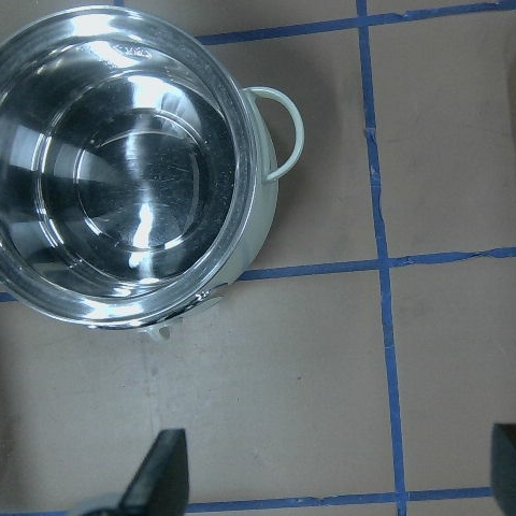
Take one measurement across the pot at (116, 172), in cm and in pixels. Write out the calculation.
Real span ≈ 23.8 cm
Opposite edges: (28, 305), (194, 38)
Span in pixels = sqrt((194 - 28)^2 + (305 - 38)^2) = 314 px
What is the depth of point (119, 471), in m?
0.523
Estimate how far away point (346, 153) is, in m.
0.493
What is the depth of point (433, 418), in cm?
50.0
